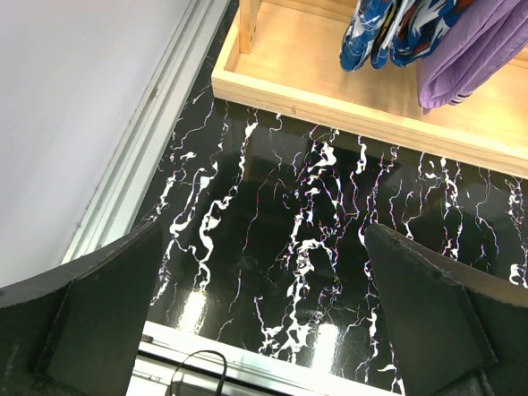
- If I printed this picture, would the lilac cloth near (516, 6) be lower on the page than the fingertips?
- no
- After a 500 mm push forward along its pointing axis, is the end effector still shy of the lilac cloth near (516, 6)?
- no
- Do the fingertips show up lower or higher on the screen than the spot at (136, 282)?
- higher
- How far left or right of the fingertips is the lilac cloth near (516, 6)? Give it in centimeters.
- right 21.6 cm
